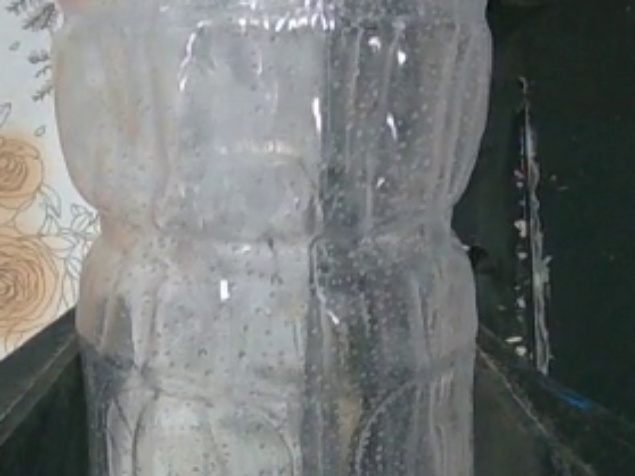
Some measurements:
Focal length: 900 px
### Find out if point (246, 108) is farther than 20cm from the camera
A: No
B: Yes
A: No

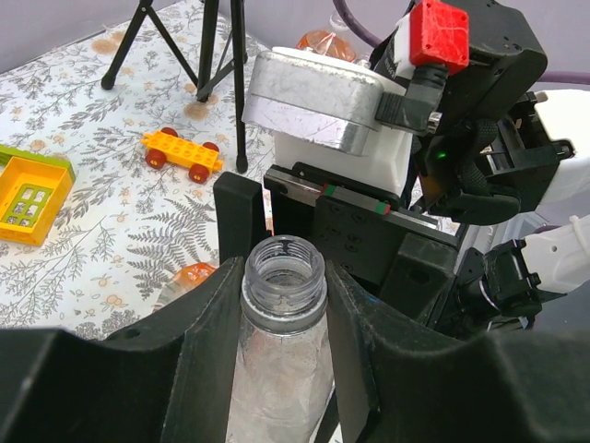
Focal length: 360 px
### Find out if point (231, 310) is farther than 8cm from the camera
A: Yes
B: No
A: Yes

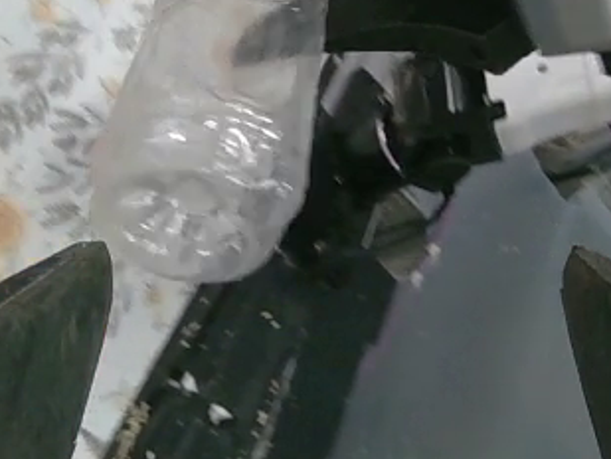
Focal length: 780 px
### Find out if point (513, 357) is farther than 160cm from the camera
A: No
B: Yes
A: No

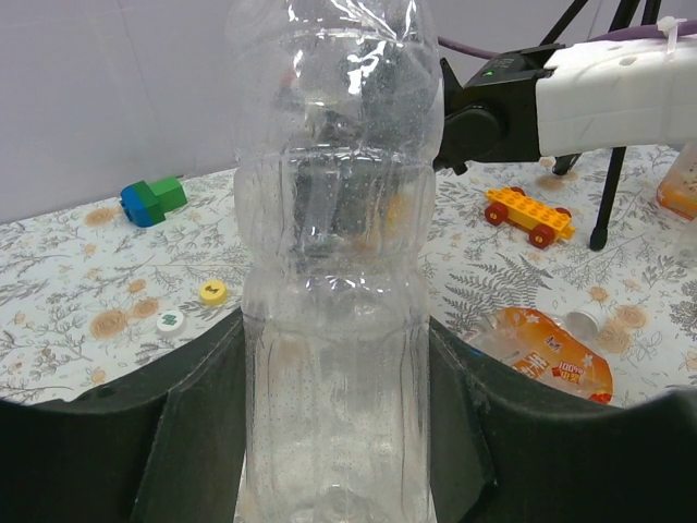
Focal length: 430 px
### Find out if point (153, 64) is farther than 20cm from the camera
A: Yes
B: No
A: Yes

